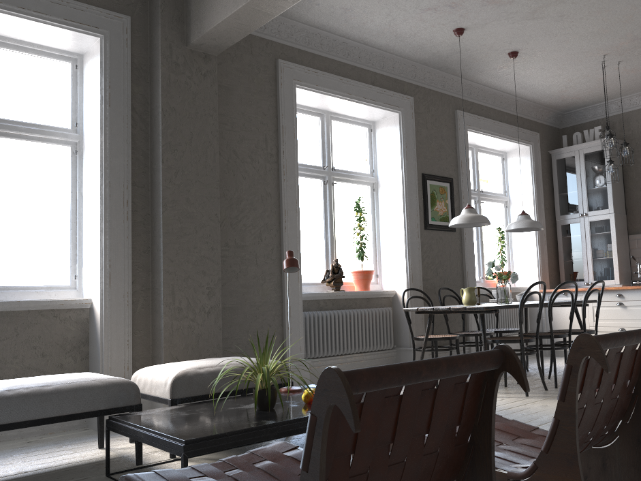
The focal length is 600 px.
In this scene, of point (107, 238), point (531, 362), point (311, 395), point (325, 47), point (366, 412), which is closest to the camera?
point (366, 412)

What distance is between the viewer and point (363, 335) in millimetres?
5896

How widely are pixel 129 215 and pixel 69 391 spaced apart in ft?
5.43

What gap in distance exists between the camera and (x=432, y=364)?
115 centimetres

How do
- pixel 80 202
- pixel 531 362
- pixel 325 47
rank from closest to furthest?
pixel 80 202 < pixel 325 47 < pixel 531 362

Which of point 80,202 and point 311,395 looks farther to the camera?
point 80,202

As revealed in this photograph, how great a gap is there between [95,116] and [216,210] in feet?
3.57

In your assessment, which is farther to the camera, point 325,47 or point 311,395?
point 325,47

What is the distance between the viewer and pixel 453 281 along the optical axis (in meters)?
6.66

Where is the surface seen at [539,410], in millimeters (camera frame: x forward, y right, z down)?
(4151, 1532, 1192)

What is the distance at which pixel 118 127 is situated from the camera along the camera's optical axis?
14.5 ft

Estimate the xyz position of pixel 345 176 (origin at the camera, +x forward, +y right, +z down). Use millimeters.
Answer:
(6295, 264, -665)

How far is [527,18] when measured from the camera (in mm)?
5404

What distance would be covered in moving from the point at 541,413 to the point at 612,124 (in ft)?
17.4

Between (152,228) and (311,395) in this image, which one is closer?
(311,395)

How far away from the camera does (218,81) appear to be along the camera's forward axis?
5.02 meters

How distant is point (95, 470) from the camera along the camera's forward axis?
10.4 ft

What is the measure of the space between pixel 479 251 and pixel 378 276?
1.87 meters

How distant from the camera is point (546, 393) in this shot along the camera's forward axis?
4.83 m

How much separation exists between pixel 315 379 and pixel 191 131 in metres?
2.51

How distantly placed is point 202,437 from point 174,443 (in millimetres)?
112

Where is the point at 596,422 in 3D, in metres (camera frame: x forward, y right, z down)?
(1.78, 0.83, 0.55)

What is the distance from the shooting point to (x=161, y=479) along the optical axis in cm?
162
